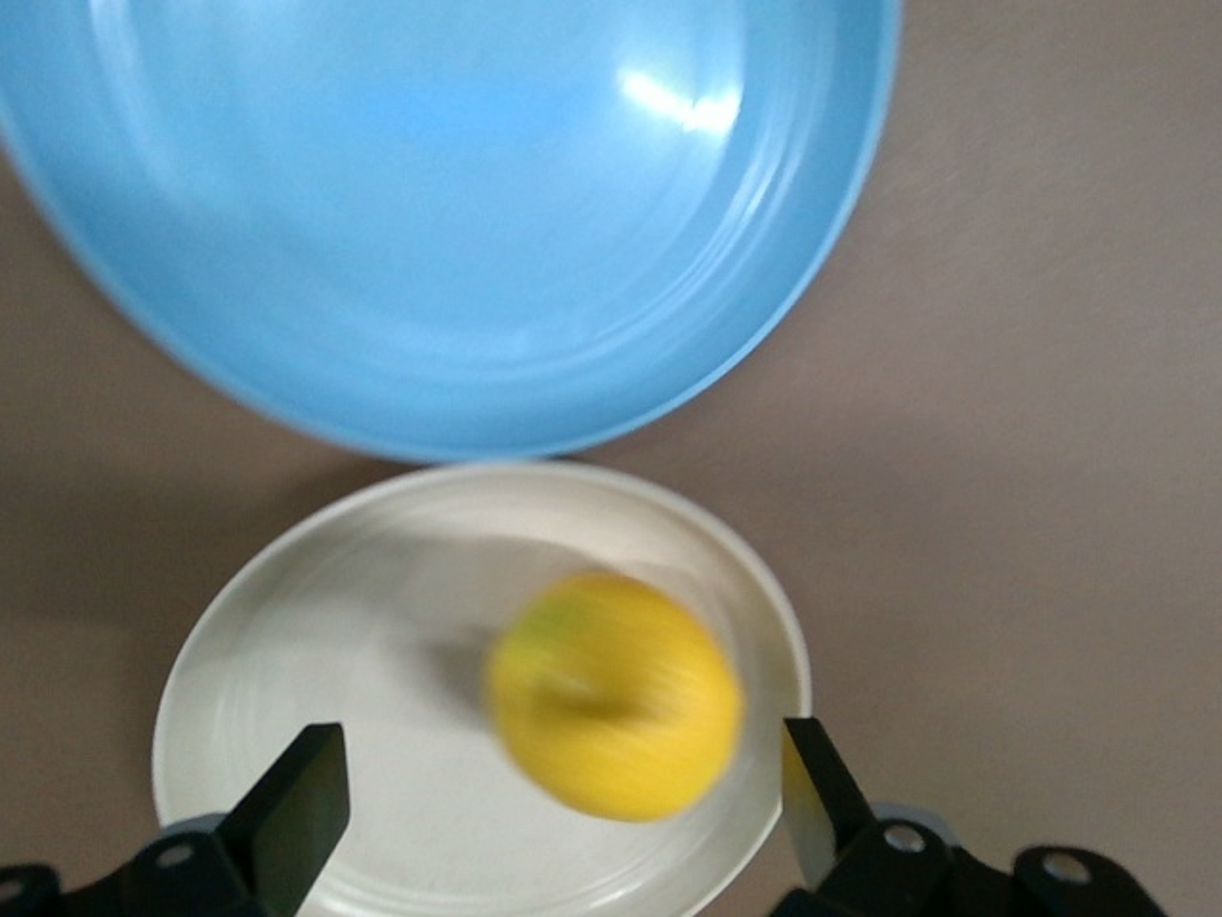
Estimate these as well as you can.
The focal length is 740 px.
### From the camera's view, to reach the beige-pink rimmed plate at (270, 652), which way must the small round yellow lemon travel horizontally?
Left.

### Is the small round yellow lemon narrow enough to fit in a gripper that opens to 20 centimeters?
Yes.

